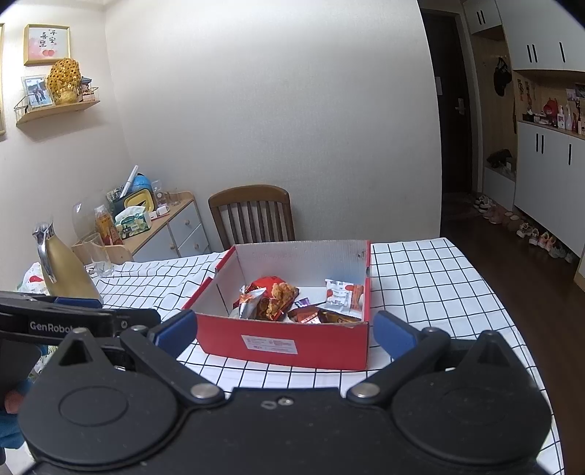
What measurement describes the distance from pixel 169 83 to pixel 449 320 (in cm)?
143.7

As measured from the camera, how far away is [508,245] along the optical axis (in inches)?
66.33

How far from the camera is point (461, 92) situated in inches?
82.55

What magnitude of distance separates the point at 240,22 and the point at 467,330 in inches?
54.38

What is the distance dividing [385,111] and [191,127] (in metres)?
0.925

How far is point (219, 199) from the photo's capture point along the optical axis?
1324 millimetres

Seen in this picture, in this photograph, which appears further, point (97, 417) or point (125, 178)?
point (125, 178)

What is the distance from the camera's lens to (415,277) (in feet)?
1.700

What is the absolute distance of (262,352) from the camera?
390 millimetres

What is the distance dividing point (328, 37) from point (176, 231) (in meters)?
1.114

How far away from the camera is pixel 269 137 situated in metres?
1.185

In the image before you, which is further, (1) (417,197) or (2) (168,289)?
(1) (417,197)

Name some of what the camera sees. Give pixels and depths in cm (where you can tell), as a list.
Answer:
- orange-red packet [274,296]: 49.0 cm
- cluttered sideboard [164,226]: 108.2 cm
- gold jug [62,267]: 51.9 cm
- glass [96,254]
- red cardboard box [293,341]: 35.3 cm

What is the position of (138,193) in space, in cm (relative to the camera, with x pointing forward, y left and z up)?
(112.4, 69.4, 26.2)

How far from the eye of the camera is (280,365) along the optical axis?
39.9 cm

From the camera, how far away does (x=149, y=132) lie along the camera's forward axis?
3.926 feet

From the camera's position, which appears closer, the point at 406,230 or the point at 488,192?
the point at 406,230

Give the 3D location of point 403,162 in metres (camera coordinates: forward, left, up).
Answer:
(1.170, -0.556, 0.418)
